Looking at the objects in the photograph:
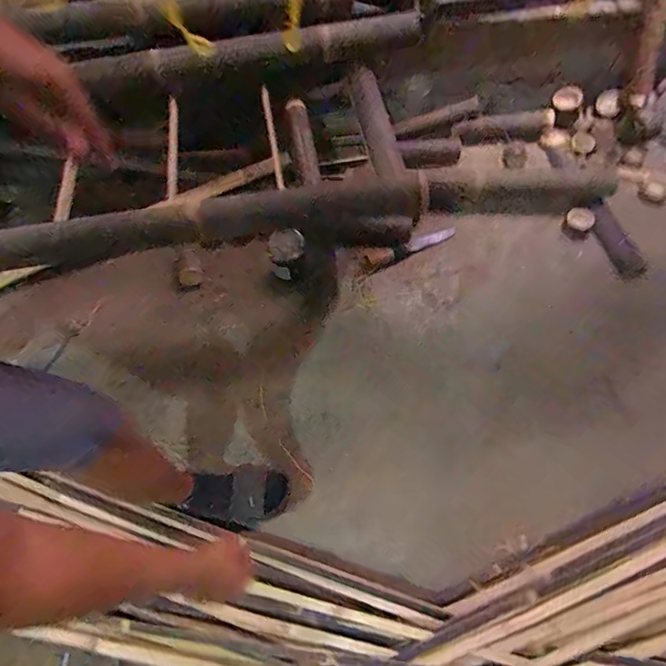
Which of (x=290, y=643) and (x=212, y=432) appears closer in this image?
(x=290, y=643)

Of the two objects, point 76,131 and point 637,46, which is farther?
point 637,46

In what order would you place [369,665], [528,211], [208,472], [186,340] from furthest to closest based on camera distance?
[528,211] > [186,340] > [208,472] > [369,665]

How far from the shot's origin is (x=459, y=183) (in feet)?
4.891

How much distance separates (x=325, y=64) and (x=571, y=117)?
924 mm

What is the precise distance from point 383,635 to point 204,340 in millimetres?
845

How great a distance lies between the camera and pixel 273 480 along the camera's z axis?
1.075 m

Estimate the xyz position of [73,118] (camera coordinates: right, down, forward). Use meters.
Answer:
(-0.652, -0.537, 1.123)

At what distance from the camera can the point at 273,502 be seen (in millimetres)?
1043

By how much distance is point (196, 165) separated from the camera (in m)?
1.331

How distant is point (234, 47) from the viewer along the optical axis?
114.3cm

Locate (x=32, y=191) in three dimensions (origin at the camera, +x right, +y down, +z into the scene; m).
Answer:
(-0.785, -0.369, 1.168)

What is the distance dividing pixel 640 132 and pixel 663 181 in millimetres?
190

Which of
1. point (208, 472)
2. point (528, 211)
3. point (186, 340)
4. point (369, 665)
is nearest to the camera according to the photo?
point (369, 665)

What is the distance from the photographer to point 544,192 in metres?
1.413

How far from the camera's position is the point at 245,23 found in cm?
111.1

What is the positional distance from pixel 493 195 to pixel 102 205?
1.175 m

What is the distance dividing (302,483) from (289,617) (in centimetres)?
27.9

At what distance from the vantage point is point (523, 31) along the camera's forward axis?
1487 millimetres

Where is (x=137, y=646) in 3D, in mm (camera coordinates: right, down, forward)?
(-381, 610, 871)

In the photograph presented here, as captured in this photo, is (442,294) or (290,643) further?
(442,294)

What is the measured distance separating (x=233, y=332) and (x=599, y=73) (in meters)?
1.501

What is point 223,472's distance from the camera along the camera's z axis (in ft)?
3.546
